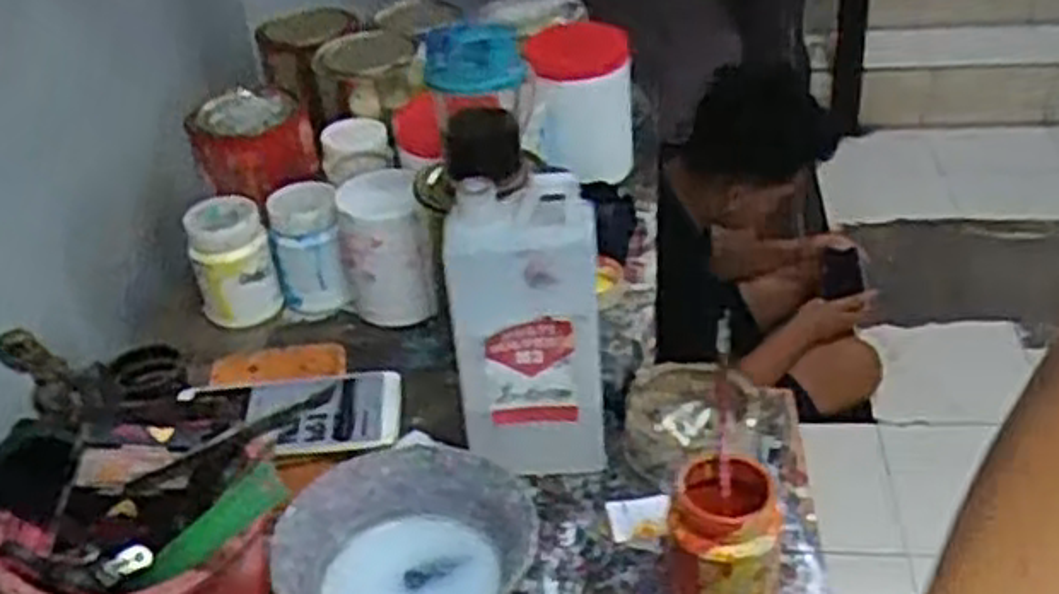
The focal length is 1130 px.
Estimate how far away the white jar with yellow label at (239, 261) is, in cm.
98.4
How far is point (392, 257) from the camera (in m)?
0.916
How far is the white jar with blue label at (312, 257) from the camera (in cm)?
97.8
